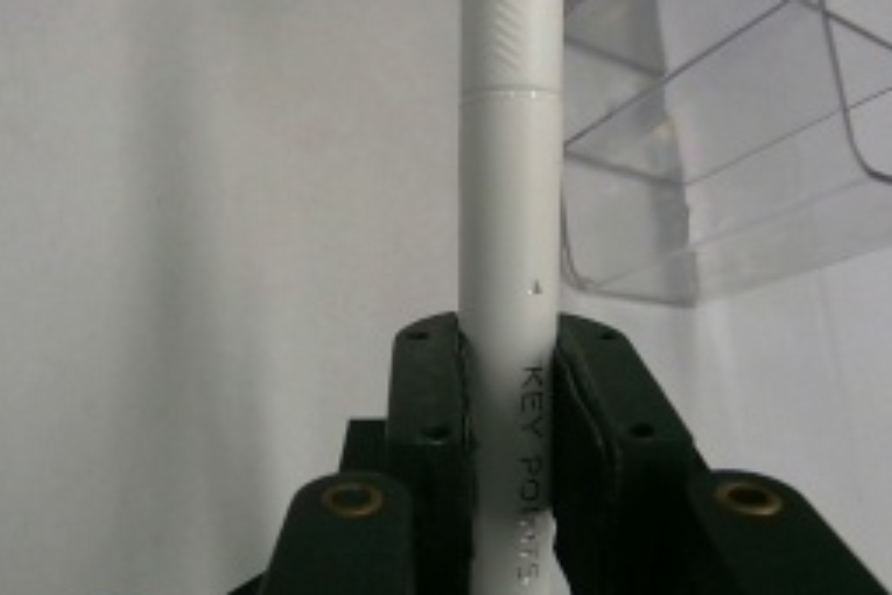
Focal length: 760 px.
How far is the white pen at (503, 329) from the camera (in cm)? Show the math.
Real size ≈ 1.0 cm
Endpoints: (463, 329), (554, 329)
Size in pixels = 554 - 463 = 91 px
Depth = focal length * real size / size in pixels = 760 * 1.0 / 91 = 8.4 cm
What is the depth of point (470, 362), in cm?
8.8
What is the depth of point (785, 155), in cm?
15.9
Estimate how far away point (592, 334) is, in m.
0.09
